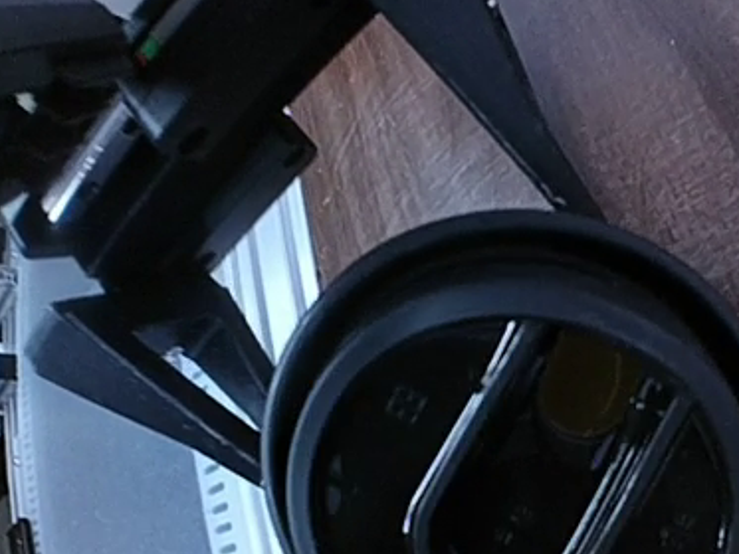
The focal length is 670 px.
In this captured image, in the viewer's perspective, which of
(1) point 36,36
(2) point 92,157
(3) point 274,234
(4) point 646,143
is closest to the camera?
(1) point 36,36

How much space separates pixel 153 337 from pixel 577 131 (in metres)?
0.157

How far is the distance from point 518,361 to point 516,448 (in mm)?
15

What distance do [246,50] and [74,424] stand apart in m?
0.485

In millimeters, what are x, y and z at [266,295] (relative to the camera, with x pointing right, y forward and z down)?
(-53, 342, 9)

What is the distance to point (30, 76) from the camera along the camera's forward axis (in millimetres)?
75

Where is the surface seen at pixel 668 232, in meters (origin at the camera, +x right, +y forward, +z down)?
(0.093, 0.196, -0.015)

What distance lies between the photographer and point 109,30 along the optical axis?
0.089m

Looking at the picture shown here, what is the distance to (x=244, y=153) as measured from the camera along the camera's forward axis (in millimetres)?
162

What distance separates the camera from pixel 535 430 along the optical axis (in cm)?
9.6

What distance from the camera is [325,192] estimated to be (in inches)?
12.70

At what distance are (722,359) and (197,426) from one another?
0.107m

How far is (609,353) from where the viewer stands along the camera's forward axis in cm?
9.2

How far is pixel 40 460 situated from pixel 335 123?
18.32 inches

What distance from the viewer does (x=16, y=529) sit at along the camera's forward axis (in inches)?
23.85

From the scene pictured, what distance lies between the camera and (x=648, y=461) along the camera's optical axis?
8.8 centimetres

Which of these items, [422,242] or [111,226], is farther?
[111,226]

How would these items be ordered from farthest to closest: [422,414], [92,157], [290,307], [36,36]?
[290,307]
[92,157]
[422,414]
[36,36]

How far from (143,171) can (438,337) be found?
0.088m

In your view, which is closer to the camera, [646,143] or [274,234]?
[646,143]

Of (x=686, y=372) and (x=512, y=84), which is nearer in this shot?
(x=686, y=372)

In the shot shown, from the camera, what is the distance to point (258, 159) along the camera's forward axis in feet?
0.548

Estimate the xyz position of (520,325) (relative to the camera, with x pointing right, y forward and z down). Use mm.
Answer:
(21, 92, 7)
